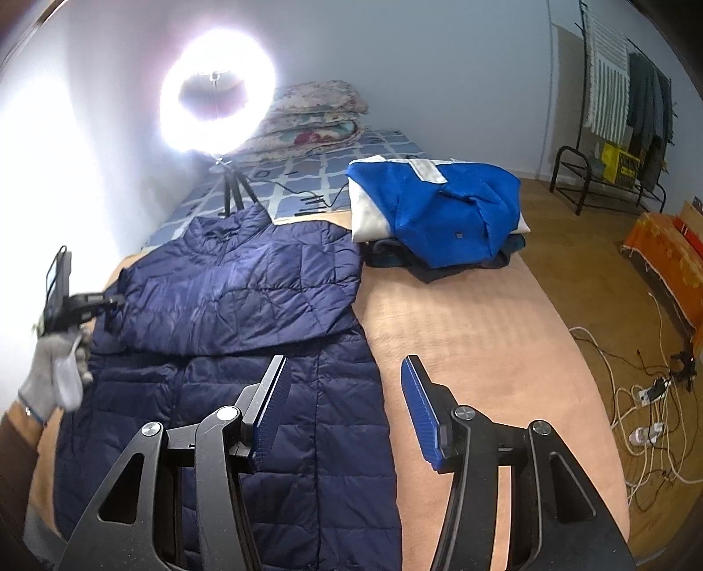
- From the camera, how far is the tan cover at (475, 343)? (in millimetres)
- ~317 mm
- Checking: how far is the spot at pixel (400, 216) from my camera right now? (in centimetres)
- ~39.0 cm
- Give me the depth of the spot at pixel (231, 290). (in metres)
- ~0.411 m
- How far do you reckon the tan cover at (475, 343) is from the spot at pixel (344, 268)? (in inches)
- ~9.1 in
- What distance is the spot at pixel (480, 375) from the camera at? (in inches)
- ~11.2 in
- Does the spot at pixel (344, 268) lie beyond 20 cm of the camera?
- yes
